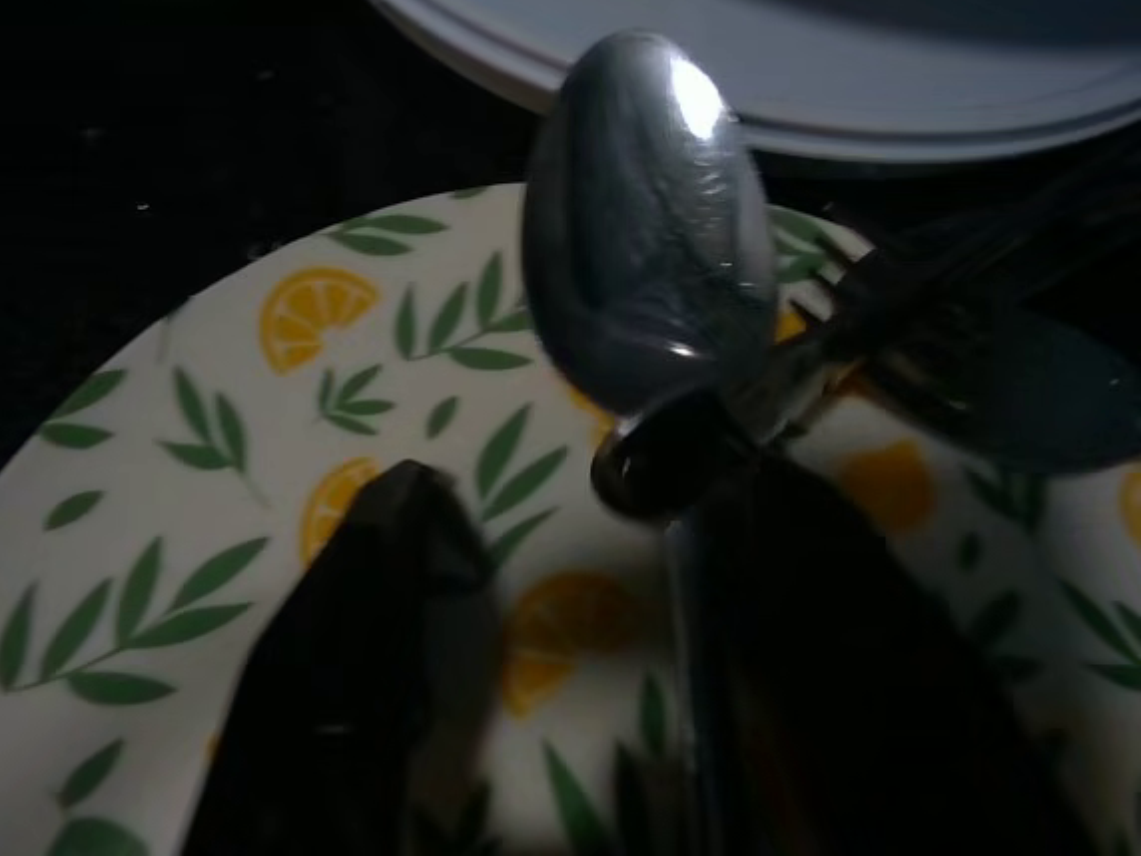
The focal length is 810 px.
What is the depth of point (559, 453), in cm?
11.1
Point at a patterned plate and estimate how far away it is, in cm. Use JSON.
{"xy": [52, 675], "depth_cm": 10.5}
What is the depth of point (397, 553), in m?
0.091
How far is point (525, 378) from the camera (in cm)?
11.9
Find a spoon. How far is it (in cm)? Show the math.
Position in the image: (647, 246)
Opposite edges: (521, 242), (762, 197)
Size in the image = sqrt((762 - 521)^2 + (242 - 197)^2) = 245 px
Physical size: about 3.4 cm
Depth = focal length * physical size / size in the image = 810 * 3.4 / 245 = 11.2 cm
